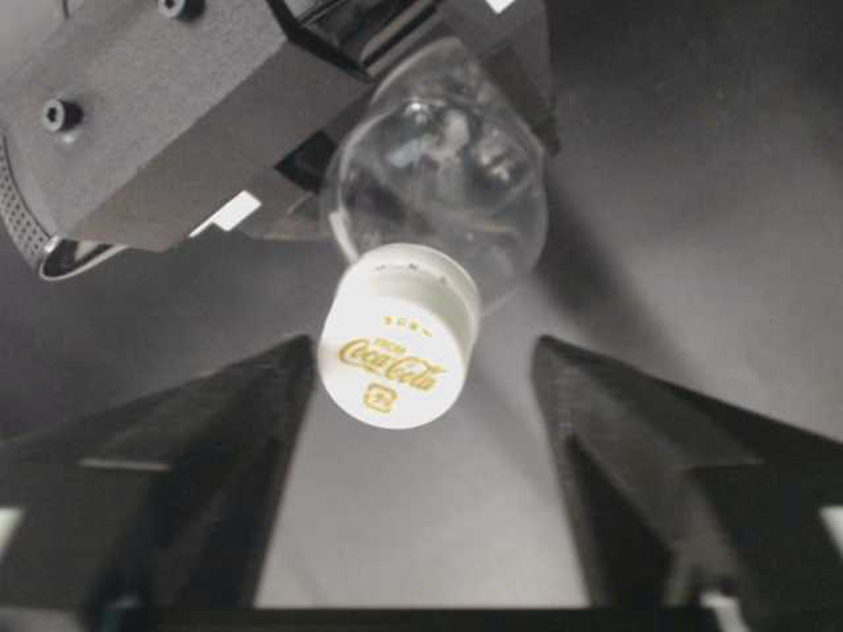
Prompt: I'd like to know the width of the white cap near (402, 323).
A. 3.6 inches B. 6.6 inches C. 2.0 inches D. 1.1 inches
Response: D

